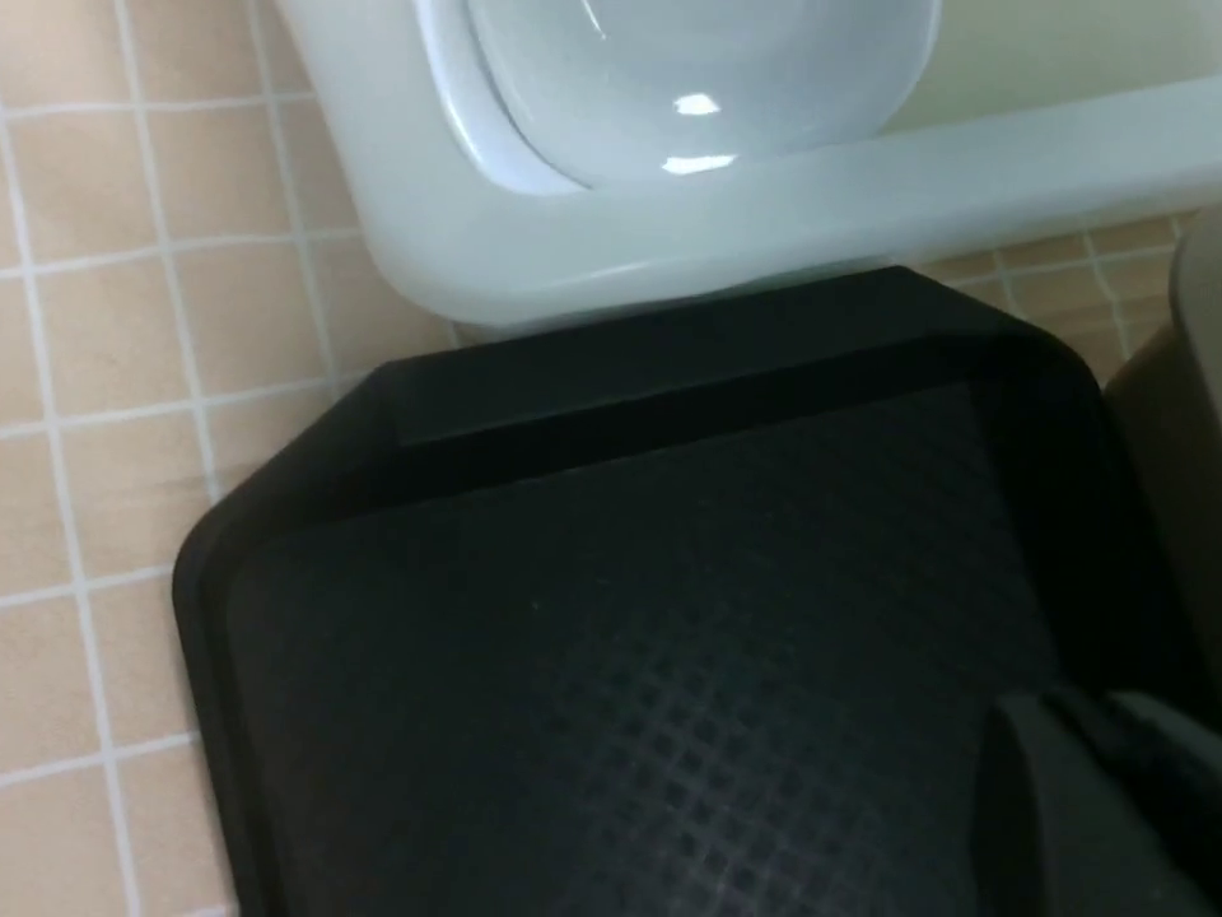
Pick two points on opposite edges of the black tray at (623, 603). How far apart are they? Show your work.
Real span ≈ 30.6 cm
Opposite edges: (201, 727), (1157, 548)
Span in pixels = √((1157 − 201)² + (727 − 548)²) = 973 px
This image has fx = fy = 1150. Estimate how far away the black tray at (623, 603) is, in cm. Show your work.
Depth = focal length × real span / span in pixels = 1150 × 30.6 / 973 = 36.2 cm
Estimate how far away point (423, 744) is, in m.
0.338
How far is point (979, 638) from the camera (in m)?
0.383
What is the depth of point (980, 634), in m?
0.383
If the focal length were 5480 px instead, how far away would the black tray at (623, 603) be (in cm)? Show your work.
Depth = focal length × real span / span in pixels = 5480 × 30.6 / 973 = 172.3 cm
